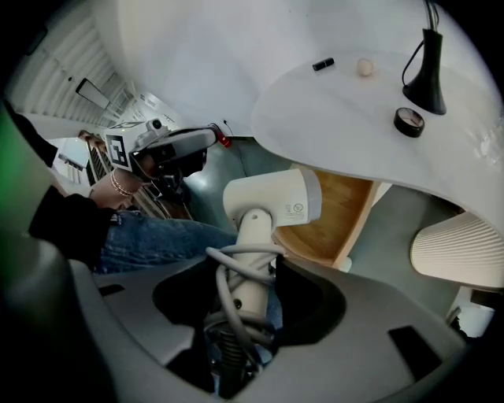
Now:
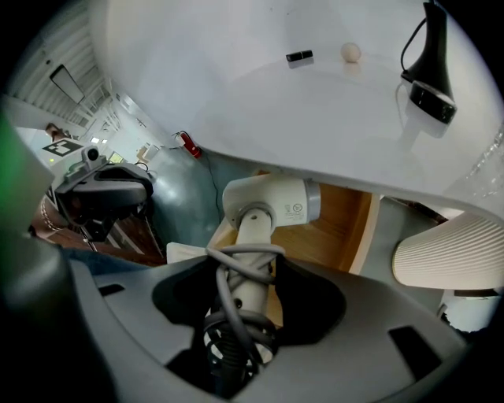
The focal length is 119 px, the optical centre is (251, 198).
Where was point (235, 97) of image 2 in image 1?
[281, 112]
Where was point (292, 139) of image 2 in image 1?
[320, 154]
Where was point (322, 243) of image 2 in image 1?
[341, 214]
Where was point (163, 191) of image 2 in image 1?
[196, 180]
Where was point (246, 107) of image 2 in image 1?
[292, 126]
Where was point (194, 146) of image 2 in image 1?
[224, 137]
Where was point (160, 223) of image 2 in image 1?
[197, 208]
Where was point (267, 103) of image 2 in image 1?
[306, 125]
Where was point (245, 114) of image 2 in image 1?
[294, 133]
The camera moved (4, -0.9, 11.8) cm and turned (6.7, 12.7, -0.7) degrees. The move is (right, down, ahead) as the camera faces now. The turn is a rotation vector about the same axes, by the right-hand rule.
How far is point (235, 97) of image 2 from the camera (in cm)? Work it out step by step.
Match in image 1: (281, 112)
Lens distortion: too large to triangulate
Depth ≈ 16.2 cm
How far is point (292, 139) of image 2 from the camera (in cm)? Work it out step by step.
Match in image 1: (320, 154)
Lens distortion: too large to triangulate
Depth ≈ 6.9 cm
